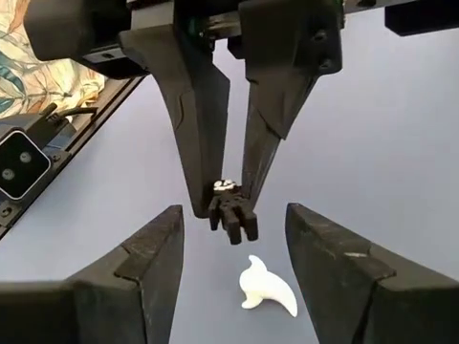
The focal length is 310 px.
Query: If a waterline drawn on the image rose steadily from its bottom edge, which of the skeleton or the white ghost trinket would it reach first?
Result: The white ghost trinket
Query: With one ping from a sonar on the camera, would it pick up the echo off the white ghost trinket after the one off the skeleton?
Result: Yes
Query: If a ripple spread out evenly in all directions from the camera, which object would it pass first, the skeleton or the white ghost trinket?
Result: The skeleton
